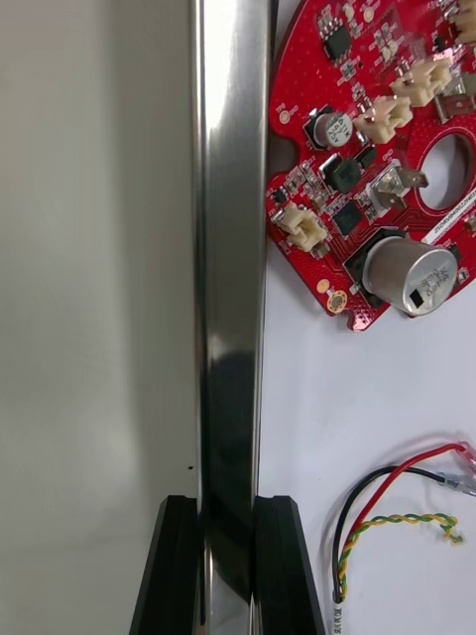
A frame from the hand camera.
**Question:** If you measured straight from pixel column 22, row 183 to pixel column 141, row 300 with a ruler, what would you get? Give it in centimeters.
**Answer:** 3.8 centimeters

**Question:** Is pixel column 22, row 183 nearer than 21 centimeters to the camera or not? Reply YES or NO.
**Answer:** YES

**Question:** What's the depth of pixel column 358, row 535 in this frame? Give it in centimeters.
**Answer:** 14.9 centimeters

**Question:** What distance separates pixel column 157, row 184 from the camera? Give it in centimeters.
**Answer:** 9.3 centimeters

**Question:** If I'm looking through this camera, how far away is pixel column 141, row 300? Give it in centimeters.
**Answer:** 10.1 centimeters

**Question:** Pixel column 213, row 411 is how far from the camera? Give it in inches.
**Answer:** 3.0 inches

